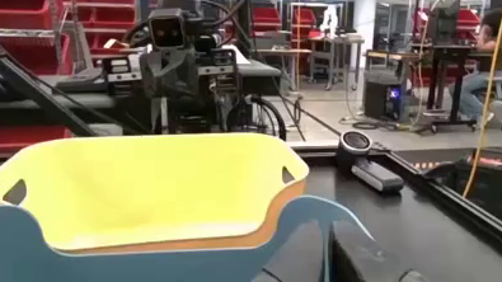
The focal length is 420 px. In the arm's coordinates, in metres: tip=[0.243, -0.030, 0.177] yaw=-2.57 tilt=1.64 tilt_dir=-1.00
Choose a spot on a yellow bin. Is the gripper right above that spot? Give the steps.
Yellow bin: pixel (120, 194)
Going straight down, the gripper lands: below the picture
Offset right in the picture ~ -0.203 m
Offset up in the picture ~ 0.371 m
Picture right, in the arm's axes = (cos(yaw), sin(yaw)) = (cos(-2.57), sin(-2.57)) = (-0.841, -0.541)
Picture up, in the arm's axes = (-sin(yaw), cos(yaw)) = (0.541, -0.841)
Move = offset right * picture right + offset up * picture up = -0.203 * (-0.841, -0.541) + 0.371 * (0.541, -0.841) = (0.371, -0.202) m
Target = tip + move = (0.243, -0.030) + (0.371, -0.202) = (0.614, -0.232) m
Distance to move = sqrt(0.371**2 + (-0.202)**2) = 0.422 m
Lined up (within 0.02 m)? 0.422 >= 0.02, so no
